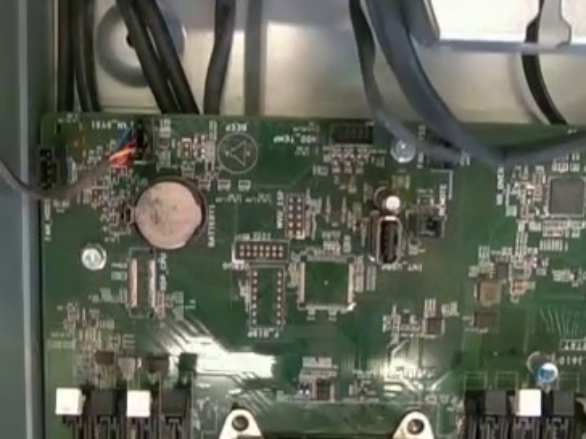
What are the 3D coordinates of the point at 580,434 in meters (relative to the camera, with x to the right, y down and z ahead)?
(0.089, 0.067, 0.198)

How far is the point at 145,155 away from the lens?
0.598 feet

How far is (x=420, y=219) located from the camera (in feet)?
0.647

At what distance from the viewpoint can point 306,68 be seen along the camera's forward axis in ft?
0.680

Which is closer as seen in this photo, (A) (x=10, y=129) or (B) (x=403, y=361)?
(A) (x=10, y=129)

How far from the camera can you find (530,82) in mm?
202

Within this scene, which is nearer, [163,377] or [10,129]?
[10,129]

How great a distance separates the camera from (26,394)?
19.3 centimetres

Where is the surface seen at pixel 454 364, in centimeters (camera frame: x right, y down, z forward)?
(5.1, 4.6, 20.4)

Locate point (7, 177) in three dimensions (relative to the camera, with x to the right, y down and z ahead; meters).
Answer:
(-0.073, -0.011, 0.161)

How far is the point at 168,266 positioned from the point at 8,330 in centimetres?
4.9

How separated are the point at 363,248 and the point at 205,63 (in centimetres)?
7.8

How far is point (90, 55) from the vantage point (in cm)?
20.6

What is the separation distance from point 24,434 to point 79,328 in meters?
0.036

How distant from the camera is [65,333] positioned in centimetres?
19.8

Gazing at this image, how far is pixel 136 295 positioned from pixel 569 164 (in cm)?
14.0

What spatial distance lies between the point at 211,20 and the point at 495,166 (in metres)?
0.101

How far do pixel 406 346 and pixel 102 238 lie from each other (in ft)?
0.331

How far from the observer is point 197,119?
194 millimetres

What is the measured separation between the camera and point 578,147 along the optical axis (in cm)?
19.0
